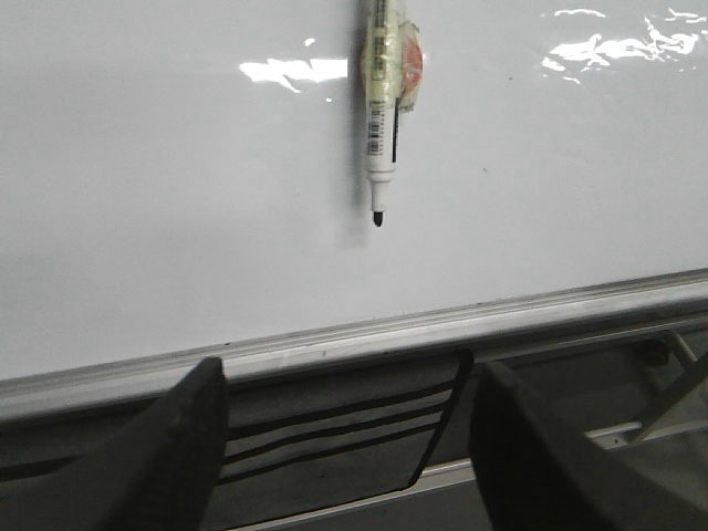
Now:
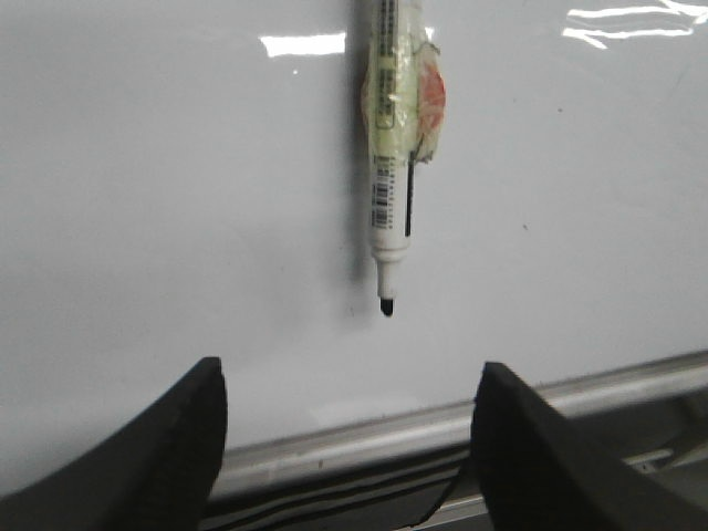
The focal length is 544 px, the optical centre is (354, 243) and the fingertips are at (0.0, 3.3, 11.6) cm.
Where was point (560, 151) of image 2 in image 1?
[512, 112]
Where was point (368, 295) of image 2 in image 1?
[365, 216]
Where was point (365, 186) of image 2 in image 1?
[362, 131]
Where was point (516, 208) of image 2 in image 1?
[478, 156]
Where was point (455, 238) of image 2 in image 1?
[432, 175]
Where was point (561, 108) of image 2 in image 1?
[511, 78]
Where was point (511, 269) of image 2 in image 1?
[476, 203]
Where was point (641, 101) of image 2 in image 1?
[574, 73]
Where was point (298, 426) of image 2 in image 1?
[306, 324]
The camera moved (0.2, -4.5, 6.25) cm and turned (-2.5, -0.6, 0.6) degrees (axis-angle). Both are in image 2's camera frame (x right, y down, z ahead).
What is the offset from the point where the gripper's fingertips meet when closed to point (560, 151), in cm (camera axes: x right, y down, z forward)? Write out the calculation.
In image 1: (512, 112)
Lens distortion: small
Corrected for the turn = (512, 112) rotated by (2.5, 0.6, -0.6) degrees = (519, 84)
Disparity in y = 84 - 151 = -67 px
Pixels from centre = 84 - 243 = -159 px
Depth = (focal length × move down - pixels from centre × move ahead) / disparity = (544 × (-4.5) - (-159) × 6.25) / (-67) = (-2448 - (-993.75)) / (-67) = -1454.25 / (-67) = 21.7 cm
Right of the camera = (x - centre x) × depth / focal length = (560 - 354) × 21.7 / 544 = 8.2 cm
Down from the camera = (y - centre y) × depth / focal length = (151 - 243) × 21.7 / 544 = -3.7 cm
From the fingertips = (right, down, depth) - fingertips = (8.2, -3.7, 21.7) - (0.0, 3.3, 11.6) = (8.2, -7.0, 10.1) cm
Between the fingers? no
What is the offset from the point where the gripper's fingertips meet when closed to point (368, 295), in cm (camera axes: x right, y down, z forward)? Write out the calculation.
In image 1: (365, 216)
Lens distortion: small
Corrected for the turn = (365, 216) rotated by (2.5, 0.6, -0.6) degrees = (370, 192)
Disparity in y = 192 - 295 = -103 px
Pixels from centre = 192 - 243 = -51 px
Depth = (focal length × move down - pixels from centre × move ahead) / disparity = (544 × (-4.5) - (-51) × 6.25) / (-103) = (-2448 - (-318.75)) / (-103) = -2129.25 / (-103) = 20.7 cm
Right of the camera = (x - centre x) × depth / focal length = (368 - 354) × 20.7 / 544 = 0.5 cm
Down from the camera = (y - centre y) × depth / focal length = (295 - 243) × 20.7 / 544 = 2.0 cm
From the fingertips = (right, down, depth) - fingertips = (0.5, 2.0, 20.7) - (0.0, 3.3, 11.6) = (0.5, -1.3, 9.1) cm
Between the fingers? no
